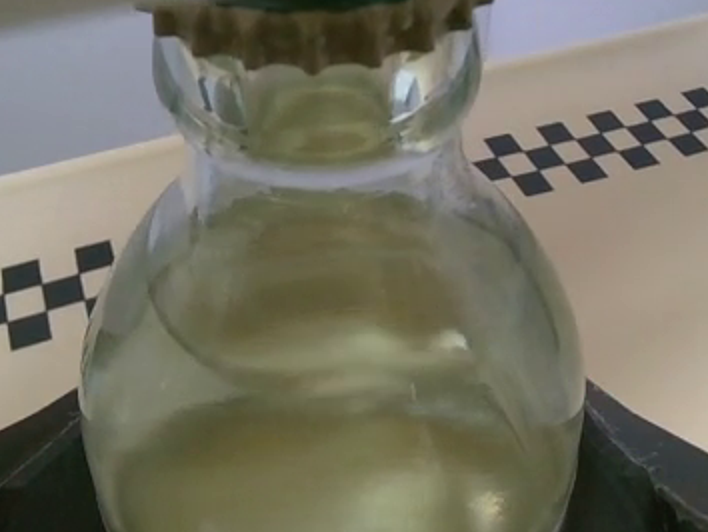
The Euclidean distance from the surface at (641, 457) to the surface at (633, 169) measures 232 millimetres.
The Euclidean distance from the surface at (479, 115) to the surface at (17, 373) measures 200 millimetres.
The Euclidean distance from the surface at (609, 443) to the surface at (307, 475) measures 41 millimetres.
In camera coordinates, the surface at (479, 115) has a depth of 324 millimetres.
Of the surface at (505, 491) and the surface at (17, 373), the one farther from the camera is the surface at (17, 373).
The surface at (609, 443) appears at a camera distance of 95 millimetres.
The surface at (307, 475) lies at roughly 75 millimetres from the camera.
